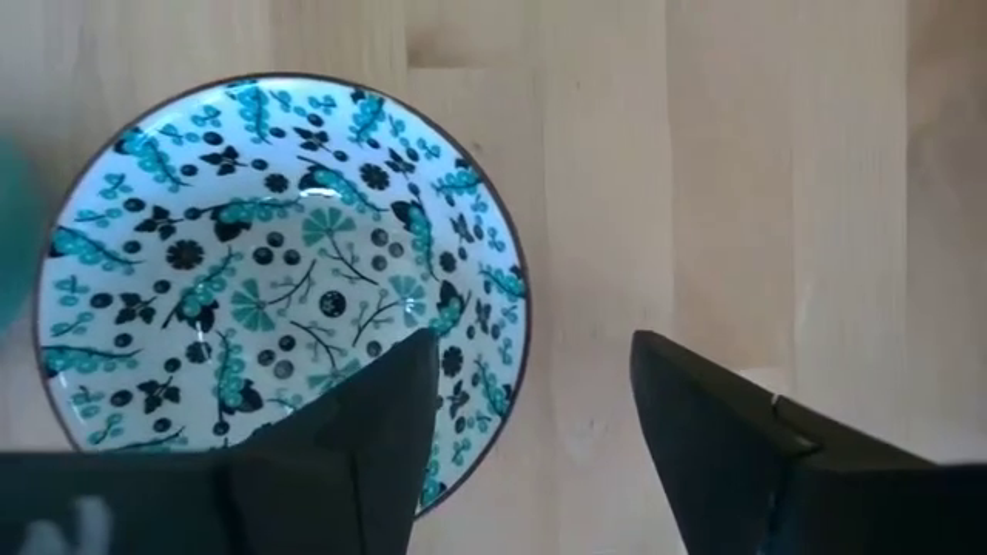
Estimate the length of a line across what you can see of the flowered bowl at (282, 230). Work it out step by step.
Real span ≈ 11.6 cm
Edge pixels: (51, 236), (528, 321)
Apparent span = √((528 - 51)² + (321 - 236)²) = 485 px
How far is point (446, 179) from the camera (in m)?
0.135
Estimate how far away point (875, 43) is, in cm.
19.8
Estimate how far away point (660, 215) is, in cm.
19.0
